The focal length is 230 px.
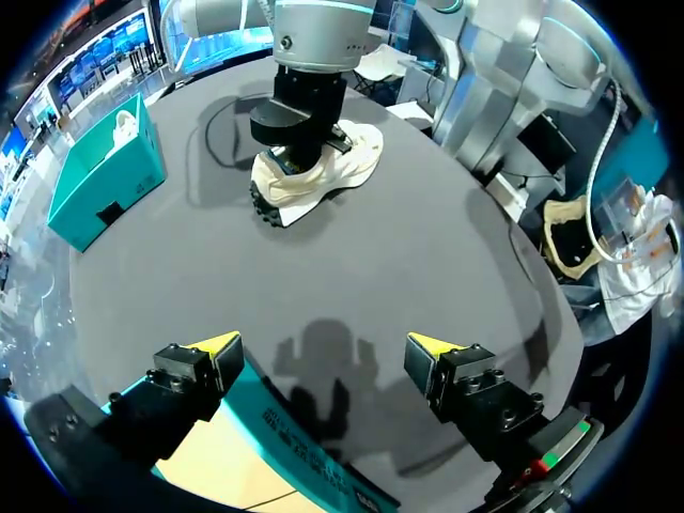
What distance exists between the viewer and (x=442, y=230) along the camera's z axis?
38.6 cm

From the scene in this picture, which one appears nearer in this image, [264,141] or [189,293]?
[264,141]

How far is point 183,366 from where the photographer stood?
0.182 ft

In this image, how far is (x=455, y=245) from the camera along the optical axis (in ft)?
1.233

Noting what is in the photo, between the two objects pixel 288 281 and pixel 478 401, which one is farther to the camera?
pixel 288 281

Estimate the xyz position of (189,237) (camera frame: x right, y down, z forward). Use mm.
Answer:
(-248, -31, 330)

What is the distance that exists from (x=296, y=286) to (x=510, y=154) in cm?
112.1

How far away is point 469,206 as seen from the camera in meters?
0.421

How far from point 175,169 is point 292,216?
322 mm

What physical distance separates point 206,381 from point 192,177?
45.5cm

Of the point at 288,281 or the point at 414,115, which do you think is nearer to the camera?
the point at 288,281

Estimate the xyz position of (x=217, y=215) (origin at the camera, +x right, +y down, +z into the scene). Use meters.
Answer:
(-0.204, -0.071, 0.352)

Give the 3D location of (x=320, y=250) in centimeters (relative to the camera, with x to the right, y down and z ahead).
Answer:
(-2.3, -0.8, 34.5)

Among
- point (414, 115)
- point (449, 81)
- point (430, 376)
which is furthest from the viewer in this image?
point (414, 115)

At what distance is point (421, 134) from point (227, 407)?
0.662 meters

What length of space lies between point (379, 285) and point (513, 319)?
291mm

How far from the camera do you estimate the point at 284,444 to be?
0.153m

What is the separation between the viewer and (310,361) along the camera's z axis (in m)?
0.277

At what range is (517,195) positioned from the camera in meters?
0.810

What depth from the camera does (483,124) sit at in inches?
22.16

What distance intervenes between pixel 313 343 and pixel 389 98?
7.851 ft

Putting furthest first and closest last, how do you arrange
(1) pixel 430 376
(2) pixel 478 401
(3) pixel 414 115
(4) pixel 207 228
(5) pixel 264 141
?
(3) pixel 414 115, (4) pixel 207 228, (5) pixel 264 141, (1) pixel 430 376, (2) pixel 478 401

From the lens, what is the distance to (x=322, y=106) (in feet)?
0.693
